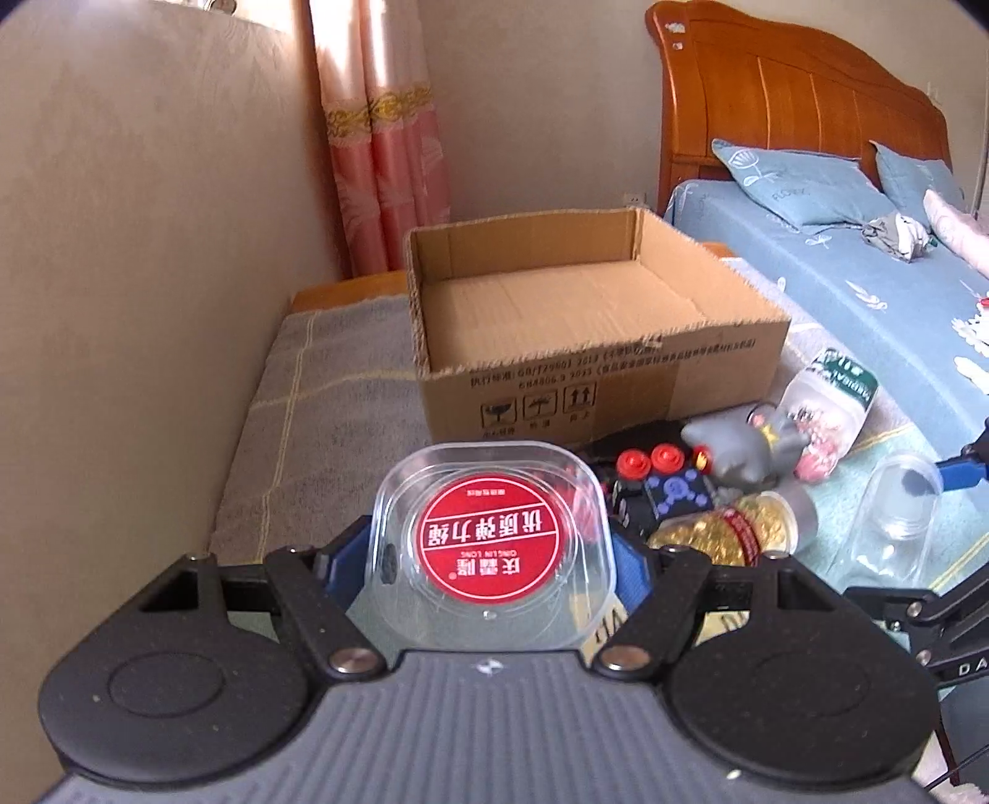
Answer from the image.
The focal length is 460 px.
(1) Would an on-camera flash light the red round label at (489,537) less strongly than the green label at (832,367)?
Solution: no
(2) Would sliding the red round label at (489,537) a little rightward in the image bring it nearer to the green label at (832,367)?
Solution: yes
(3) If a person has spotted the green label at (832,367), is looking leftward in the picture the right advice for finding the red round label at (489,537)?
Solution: yes
